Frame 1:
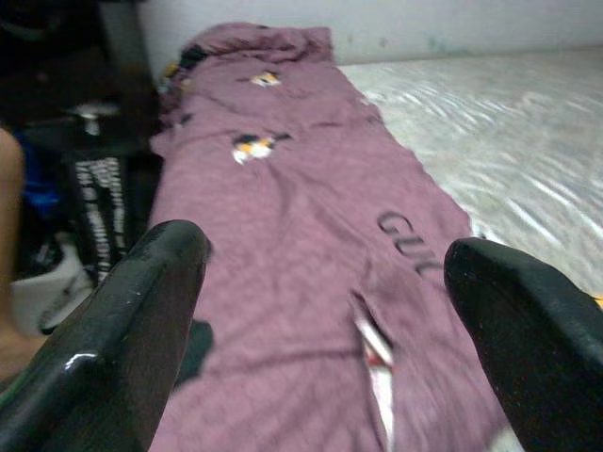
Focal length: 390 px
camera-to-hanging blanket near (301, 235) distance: 491 mm
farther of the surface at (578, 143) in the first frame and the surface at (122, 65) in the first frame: the surface at (122, 65) in the first frame
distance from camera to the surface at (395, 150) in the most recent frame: 674 mm
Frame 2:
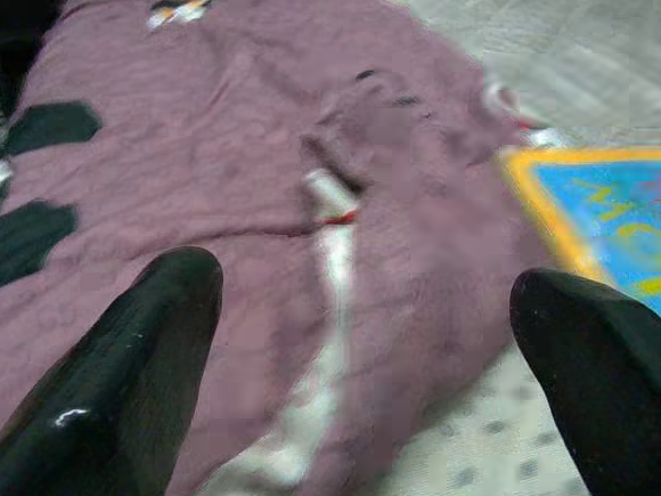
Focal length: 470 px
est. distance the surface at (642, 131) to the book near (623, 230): 216 mm
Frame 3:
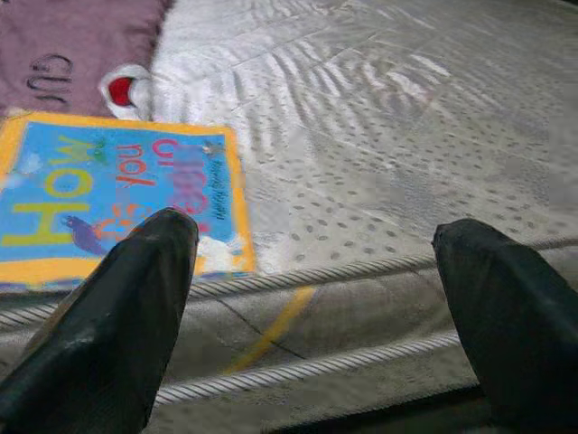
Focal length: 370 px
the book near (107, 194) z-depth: 279 mm
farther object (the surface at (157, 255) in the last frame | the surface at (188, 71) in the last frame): the surface at (188, 71) in the last frame
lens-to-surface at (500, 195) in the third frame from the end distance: 603 mm
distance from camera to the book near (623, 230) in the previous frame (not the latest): 248 mm
